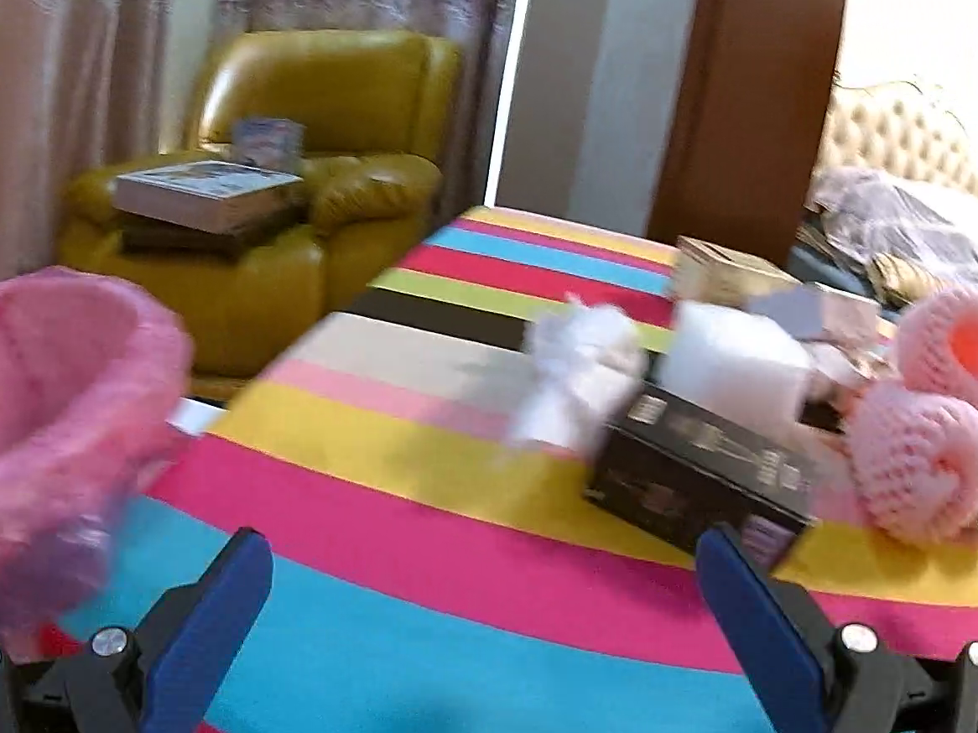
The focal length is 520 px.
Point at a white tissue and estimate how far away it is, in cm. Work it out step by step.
Location: (586, 352)
Edges: (534, 370), (637, 387)
Apparent size = sqrt((637 - 534)^2 + (387 - 370)^2) = 104 px
Real size ≈ 4.3 cm
Distance from the camera = focal length * real size / apparent size = 520 * 4.3 / 104 = 21.5 cm
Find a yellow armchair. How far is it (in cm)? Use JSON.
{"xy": [371, 98], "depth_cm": 128.8}
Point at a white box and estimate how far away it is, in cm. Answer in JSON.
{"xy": [214, 197], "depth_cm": 81.9}
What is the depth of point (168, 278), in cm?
85.7
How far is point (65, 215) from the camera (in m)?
0.932
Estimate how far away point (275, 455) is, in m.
0.198
